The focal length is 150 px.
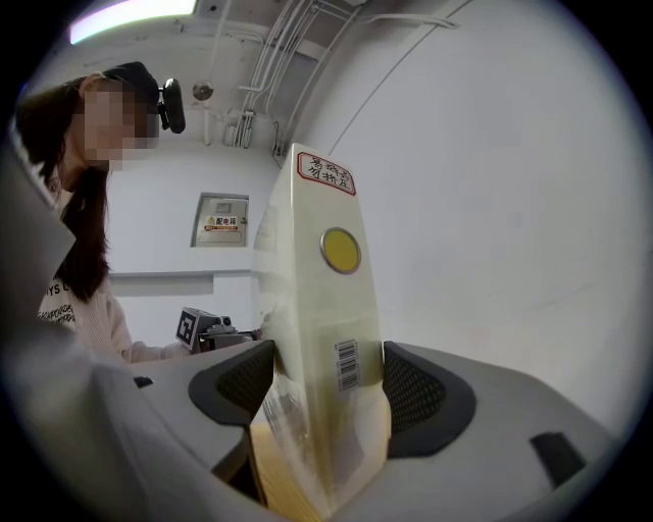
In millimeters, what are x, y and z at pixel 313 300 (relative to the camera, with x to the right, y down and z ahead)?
(-7, 20, 78)

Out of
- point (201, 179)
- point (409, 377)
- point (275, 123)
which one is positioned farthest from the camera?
point (275, 123)

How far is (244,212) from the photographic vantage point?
1.323 m

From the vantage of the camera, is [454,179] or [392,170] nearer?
[454,179]

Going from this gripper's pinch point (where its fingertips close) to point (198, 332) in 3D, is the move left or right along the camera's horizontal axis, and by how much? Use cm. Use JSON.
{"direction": "left", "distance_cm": 21.7}

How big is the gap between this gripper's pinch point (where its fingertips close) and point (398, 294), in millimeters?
573

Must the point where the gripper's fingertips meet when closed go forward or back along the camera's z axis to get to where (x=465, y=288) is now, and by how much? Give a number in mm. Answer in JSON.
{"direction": "forward", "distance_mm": 267}

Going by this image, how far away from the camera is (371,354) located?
81 millimetres

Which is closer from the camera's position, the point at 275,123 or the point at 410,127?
the point at 410,127

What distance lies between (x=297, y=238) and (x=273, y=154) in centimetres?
225.7

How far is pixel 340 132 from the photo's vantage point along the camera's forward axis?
2.980ft

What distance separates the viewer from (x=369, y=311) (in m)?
0.089

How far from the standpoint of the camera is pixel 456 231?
1.308ft

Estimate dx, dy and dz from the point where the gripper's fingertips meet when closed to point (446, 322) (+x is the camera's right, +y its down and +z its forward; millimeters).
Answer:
(400, 147, 311)

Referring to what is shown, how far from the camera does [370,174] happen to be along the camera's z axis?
2.325ft

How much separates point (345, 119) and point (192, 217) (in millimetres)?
1449

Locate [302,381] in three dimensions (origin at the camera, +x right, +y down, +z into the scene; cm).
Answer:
(-1.2, 5.9, 6.5)

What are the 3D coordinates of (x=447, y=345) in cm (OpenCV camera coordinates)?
(40.1, 27.8, 40.2)

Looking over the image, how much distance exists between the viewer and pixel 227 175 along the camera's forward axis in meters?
1.330

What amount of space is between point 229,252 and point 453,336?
56.93 inches

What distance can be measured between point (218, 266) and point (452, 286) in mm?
1396

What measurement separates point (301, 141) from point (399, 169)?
150.3cm

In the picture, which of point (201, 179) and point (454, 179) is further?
point (201, 179)

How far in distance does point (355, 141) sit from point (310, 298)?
1.053m

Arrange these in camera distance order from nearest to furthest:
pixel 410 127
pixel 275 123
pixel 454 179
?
pixel 454 179 < pixel 410 127 < pixel 275 123

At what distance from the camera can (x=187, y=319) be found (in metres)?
0.215

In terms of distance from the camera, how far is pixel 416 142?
0.475 metres
